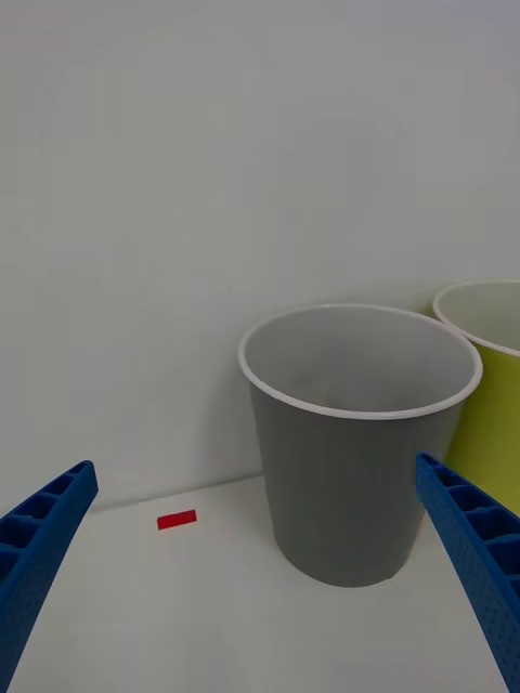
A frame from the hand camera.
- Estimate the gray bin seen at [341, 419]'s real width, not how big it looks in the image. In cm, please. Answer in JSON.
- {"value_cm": 17.1}
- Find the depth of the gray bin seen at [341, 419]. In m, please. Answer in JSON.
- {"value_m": 0.298}
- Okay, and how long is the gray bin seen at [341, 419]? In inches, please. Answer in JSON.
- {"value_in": 10.8}
